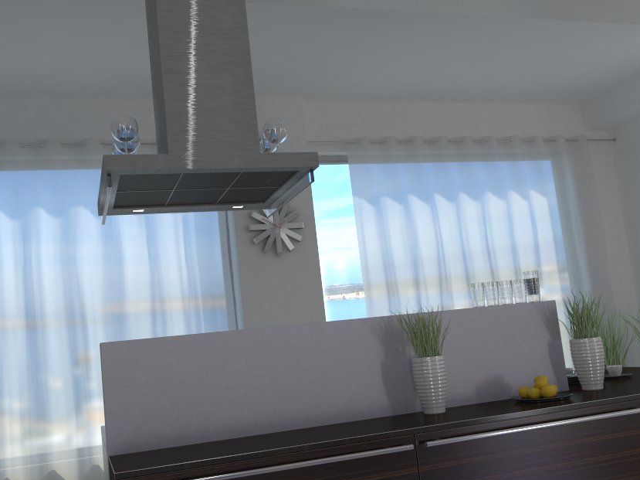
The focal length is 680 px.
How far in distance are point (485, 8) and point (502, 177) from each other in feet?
9.31

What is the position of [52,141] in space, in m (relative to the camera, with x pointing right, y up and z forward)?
(-2.21, 0.81, 5.60)

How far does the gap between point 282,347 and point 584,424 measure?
1283mm

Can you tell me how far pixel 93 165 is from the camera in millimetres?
5681

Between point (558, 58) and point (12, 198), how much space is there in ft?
15.9

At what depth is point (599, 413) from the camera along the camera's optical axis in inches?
113

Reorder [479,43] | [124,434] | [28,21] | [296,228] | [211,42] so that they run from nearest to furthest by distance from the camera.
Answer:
[124,434], [211,42], [28,21], [479,43], [296,228]

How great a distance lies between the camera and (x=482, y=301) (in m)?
3.36

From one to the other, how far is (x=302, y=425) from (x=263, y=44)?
328 cm

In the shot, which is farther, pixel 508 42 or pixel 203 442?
pixel 508 42

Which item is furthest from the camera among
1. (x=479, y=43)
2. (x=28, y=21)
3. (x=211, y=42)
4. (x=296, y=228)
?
(x=296, y=228)

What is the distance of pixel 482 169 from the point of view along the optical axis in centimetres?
706

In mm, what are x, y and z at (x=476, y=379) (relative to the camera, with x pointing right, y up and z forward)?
(738, -660, 3246)

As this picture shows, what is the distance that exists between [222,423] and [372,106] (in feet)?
15.1

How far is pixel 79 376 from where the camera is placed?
5390mm

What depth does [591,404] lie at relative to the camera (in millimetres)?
2867

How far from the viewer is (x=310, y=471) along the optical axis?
242cm

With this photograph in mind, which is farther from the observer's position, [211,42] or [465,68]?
[465,68]

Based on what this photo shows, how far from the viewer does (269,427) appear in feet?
9.43

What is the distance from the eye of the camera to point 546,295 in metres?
7.04

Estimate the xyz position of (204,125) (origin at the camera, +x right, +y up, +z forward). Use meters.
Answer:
(-0.52, 0.52, 3.09)

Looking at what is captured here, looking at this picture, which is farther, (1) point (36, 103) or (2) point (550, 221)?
(2) point (550, 221)

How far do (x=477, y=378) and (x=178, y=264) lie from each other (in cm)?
323
